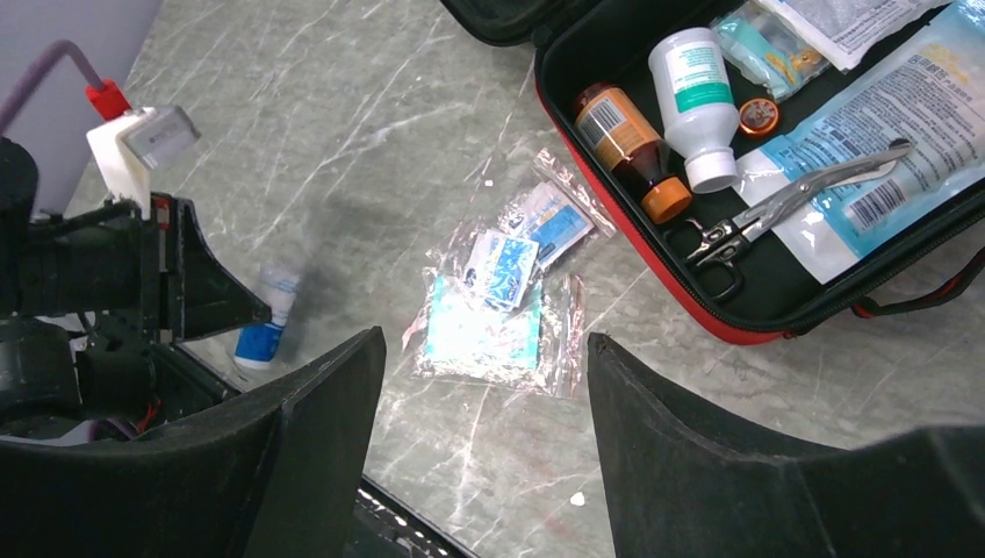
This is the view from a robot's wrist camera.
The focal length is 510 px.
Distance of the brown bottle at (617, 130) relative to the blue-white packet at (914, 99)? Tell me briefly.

17.1 centimetres or so.

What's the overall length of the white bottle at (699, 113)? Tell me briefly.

10.3 centimetres or so.

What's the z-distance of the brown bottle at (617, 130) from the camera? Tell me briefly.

Somewhere near 32.4 centimetres.

